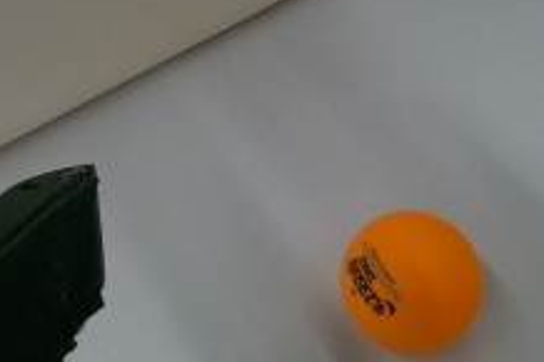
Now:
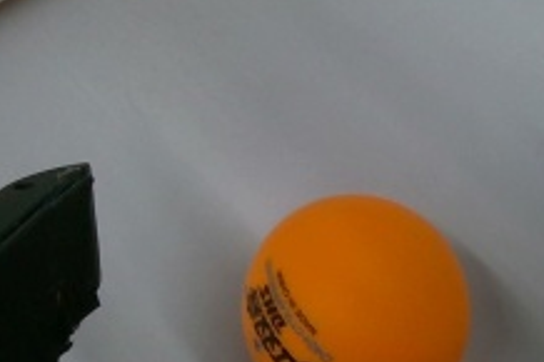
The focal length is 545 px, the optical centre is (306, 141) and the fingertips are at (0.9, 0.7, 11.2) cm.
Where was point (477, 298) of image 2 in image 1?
[486, 284]
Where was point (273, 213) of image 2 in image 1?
[341, 228]
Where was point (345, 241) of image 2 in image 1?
[413, 233]
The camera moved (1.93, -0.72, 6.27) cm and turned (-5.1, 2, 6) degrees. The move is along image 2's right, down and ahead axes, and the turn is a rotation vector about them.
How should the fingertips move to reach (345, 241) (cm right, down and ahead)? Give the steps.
Match in image 1: (413, 233)
Lens distortion: small
With the camera's turn undone = (413, 233) rotated by (5.1, -2, -6) degrees = (399, 173)
Disparity in y = 173 - 241 = -68 px
Pixels from centre = 173 - 141 = 32 px
Depth = (focal length * move down - pixels from centre * move ahead) / disparity = (545 * (-0.72) - 32 * 6.27) / (-68) = (-392.4 - 200.64) / (-68) = -593.04 / (-68) = 8.7 cm
Right of the camera = (x - centre x) * depth / focal length = (345 - 306) * 8.7 / 545 = 0.6 cm
Down from the camera = (y - centre y) * depth / focal length = (241 - 141) * 8.7 / 545 = 1.6 cm
From the fingertips = (right, down, depth) - fingertips = (0.6, 1.6, 8.7) - (0.9, 0.7, 11.2) = (-0.3, 0.9, -2.5) cm
Between the fingers? maybe
